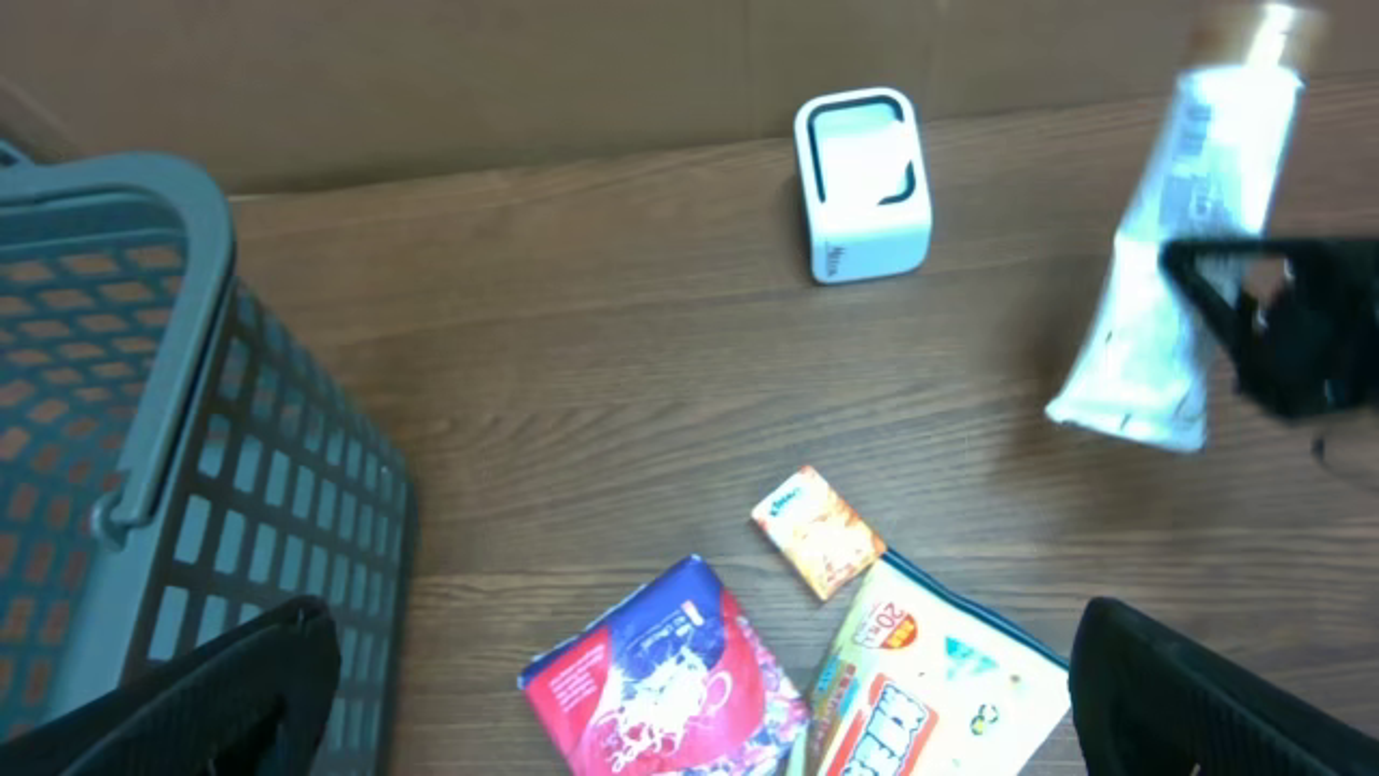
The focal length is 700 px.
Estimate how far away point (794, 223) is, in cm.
59.3
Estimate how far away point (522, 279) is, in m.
0.603
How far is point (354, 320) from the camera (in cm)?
60.8
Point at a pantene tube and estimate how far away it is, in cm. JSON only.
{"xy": [1132, 395], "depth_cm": 37.0}
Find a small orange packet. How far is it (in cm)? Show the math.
Pixel: (815, 529)
Edges: (780, 485), (855, 574)
Apparent size = √((855 − 780)² + (574 − 485)²) = 116 px
True size ≈ 7.4 cm
Depth = focal length × true size ÷ apparent size = 700 × 7.4 ÷ 116 = 44.7 cm
